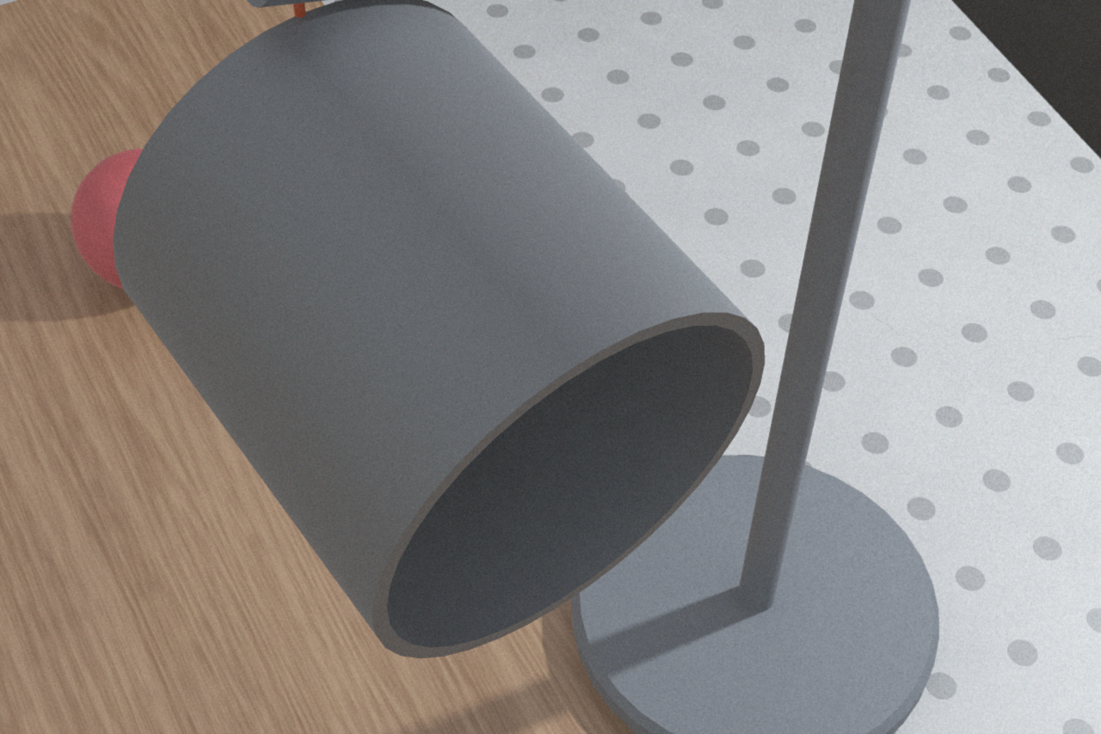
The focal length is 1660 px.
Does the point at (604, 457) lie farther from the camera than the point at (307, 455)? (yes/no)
Yes.
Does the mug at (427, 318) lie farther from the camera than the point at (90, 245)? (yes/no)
No.
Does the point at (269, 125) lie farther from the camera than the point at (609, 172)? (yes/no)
No.
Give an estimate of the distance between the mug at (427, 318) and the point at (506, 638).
That's roughly 38.9 centimeters.
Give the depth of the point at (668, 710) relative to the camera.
Estimated at 60.4 centimeters.
